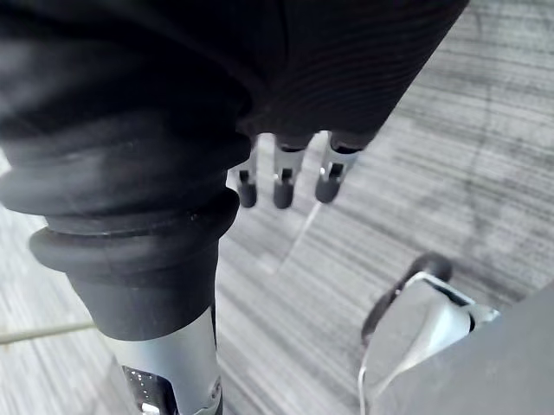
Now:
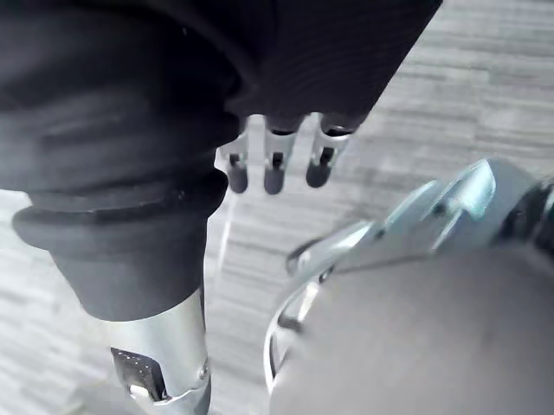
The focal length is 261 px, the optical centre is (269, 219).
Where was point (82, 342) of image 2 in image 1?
hidden
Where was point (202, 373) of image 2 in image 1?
on the gripper
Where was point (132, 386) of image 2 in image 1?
on the gripper
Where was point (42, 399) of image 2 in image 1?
hidden
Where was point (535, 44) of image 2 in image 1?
out of view
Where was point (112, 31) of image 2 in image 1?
on the gripper
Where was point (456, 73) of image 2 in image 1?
out of view
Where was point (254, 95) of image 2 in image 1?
on the gripper
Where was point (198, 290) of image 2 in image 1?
on the gripper
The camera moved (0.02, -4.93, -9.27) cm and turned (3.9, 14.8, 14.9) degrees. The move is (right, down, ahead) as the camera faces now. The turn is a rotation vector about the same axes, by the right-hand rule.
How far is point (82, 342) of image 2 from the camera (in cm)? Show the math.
Same point in image 1: hidden, so can't triangulate
Depth by eye: about 78.3 cm
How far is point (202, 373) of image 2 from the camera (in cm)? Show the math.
Same point in image 1: it moves with the camera, so can't triangulate
Depth by eye: about 8.7 cm
